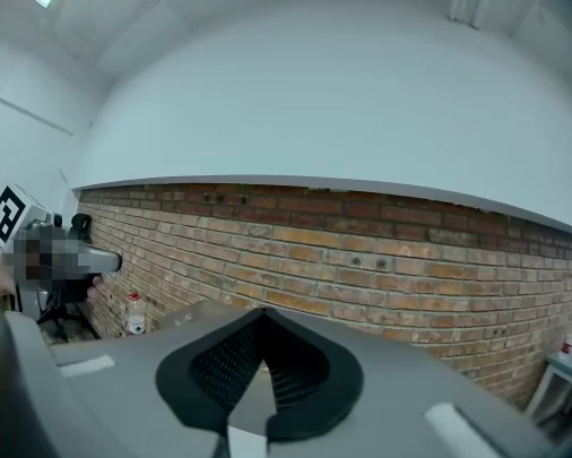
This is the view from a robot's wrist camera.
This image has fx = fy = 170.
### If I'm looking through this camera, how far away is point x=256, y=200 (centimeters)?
66.6 centimeters

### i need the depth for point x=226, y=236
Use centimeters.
67.5 centimeters

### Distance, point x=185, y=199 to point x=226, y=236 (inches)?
12.5 inches

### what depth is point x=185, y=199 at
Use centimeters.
75.5 centimeters

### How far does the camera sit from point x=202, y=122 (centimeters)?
61.9 centimeters

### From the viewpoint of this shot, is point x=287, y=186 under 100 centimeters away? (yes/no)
yes

